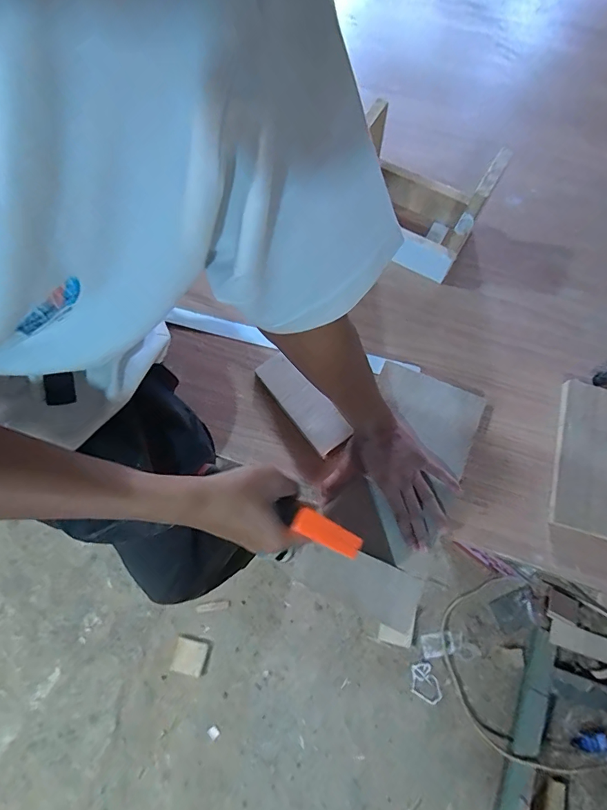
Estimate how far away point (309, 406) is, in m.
0.614
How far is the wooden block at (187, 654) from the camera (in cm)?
118.9
